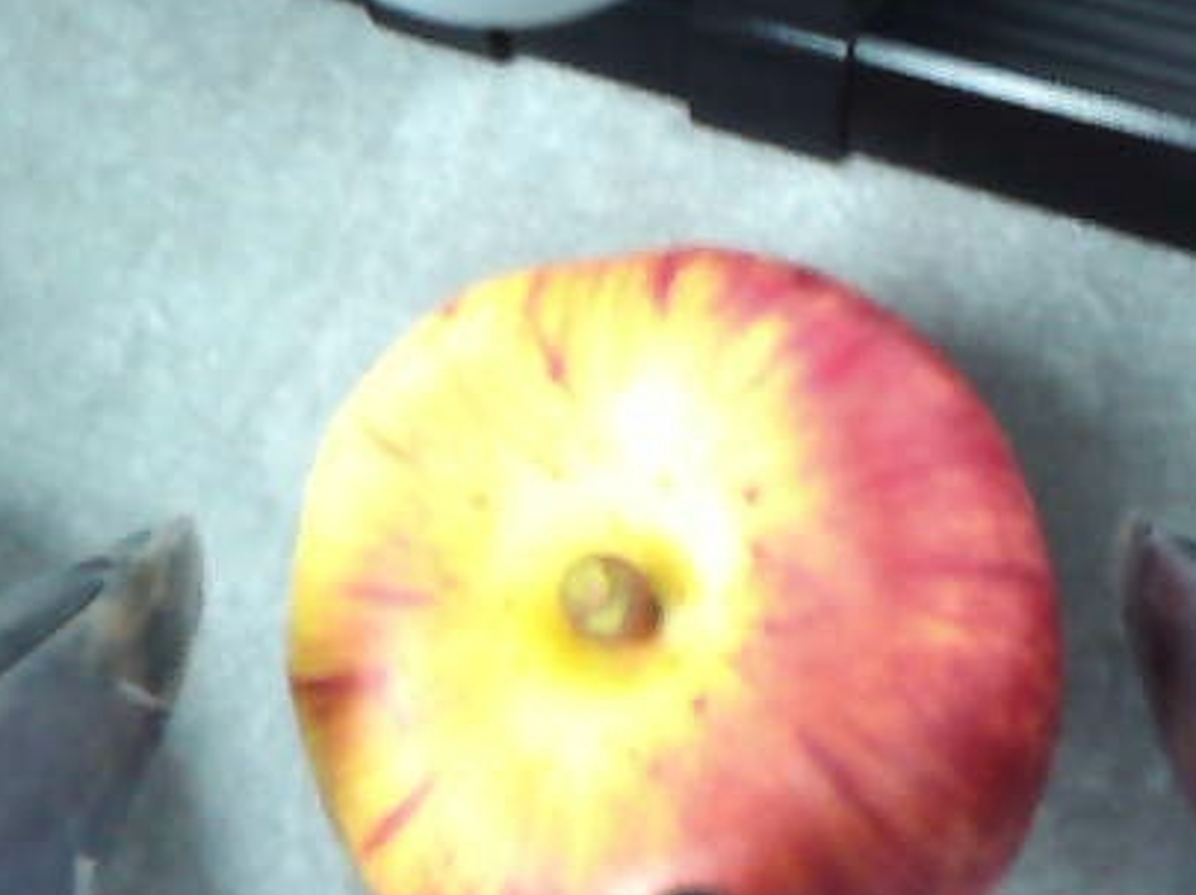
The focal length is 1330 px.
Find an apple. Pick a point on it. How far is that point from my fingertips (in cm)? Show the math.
Where the fingertips would meet: at (669, 551), depth ~ 13.4 cm
Apple: at (677, 609), depth ~ 10.5 cm
Ahead = object depth - fingertip depth = 10.5 - 13.4 = -2.9 cm
Right of the fingertips ~ 0.1 cm
Down from the fingertips ~ -0.1 cm
Total distance = sqrt(ahead**2 + right**2 + down**2) = sqrt((-2.9)**2 + 0.1**2 + (-0.1)**2) = 2.9 cm
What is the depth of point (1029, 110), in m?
0.170
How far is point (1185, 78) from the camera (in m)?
0.185
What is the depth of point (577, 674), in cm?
10.4
